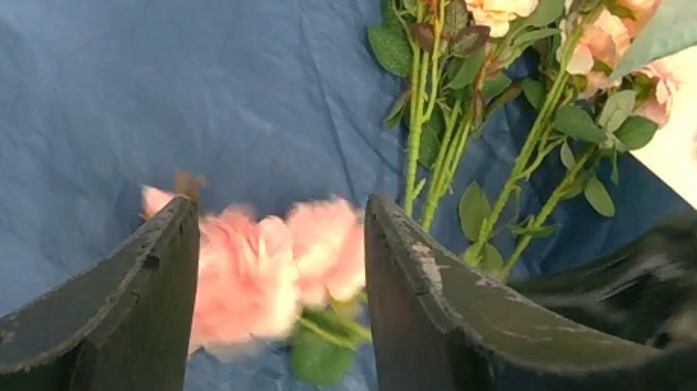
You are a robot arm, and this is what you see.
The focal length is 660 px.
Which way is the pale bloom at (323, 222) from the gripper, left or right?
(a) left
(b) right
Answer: b
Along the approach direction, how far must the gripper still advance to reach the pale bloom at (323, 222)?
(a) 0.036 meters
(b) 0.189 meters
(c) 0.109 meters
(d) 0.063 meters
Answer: c
